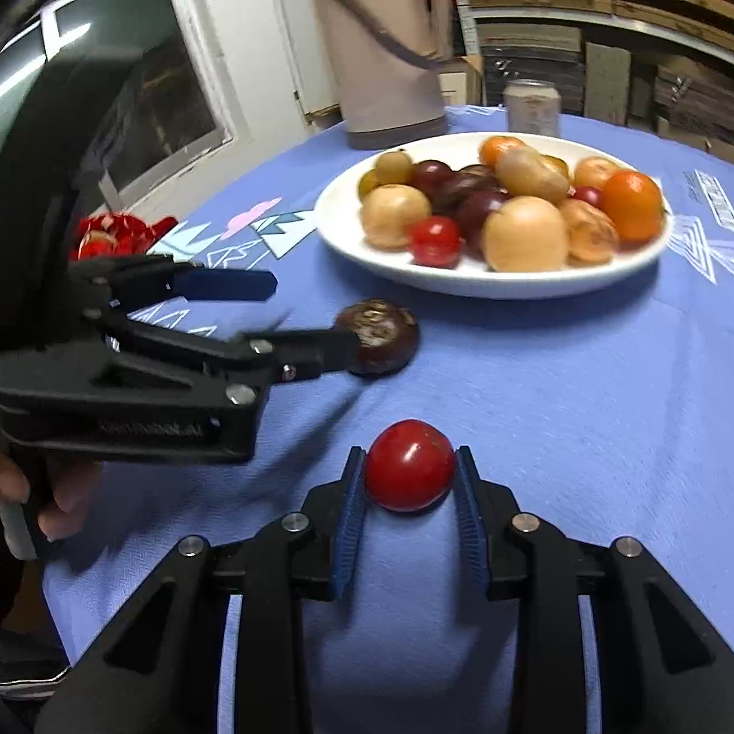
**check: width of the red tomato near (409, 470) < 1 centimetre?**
no

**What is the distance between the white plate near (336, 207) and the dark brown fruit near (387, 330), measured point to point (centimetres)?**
Taking depth into account, the white plate near (336, 207) and the dark brown fruit near (387, 330) are 14.0 centimetres apart.

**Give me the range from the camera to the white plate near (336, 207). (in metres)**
Along the camera's viewing axis, the white plate near (336, 207) is 0.237 metres out.

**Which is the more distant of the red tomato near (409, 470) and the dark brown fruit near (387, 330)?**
In terms of distance to the camera, between the red tomato near (409, 470) and the dark brown fruit near (387, 330) the larger belongs to the dark brown fruit.

